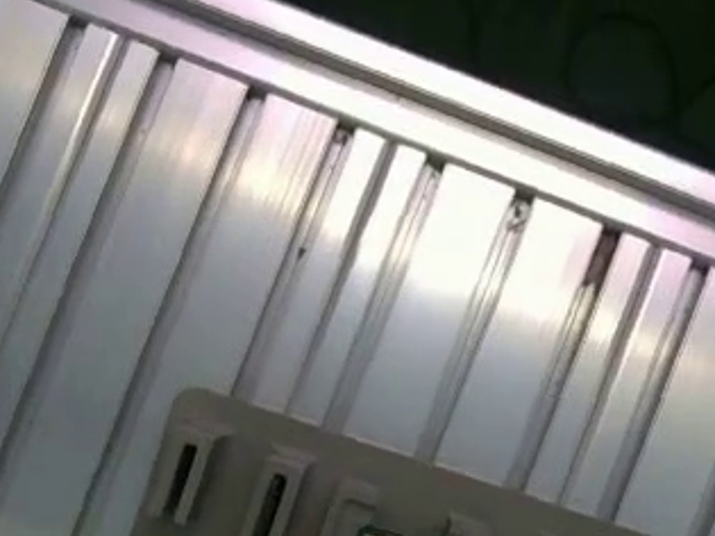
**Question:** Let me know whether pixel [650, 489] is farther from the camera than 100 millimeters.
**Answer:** yes

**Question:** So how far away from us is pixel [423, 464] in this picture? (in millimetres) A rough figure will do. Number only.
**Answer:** 359

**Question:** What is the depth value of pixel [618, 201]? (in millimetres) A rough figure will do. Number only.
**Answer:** 376

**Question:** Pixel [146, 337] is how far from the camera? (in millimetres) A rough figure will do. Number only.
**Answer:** 377

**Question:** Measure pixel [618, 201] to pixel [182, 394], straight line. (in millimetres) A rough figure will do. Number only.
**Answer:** 197

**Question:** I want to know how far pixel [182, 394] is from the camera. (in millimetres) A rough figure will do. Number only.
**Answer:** 367

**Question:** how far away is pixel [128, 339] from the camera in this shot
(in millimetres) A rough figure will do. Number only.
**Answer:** 377

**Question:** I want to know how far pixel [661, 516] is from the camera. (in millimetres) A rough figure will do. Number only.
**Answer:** 360

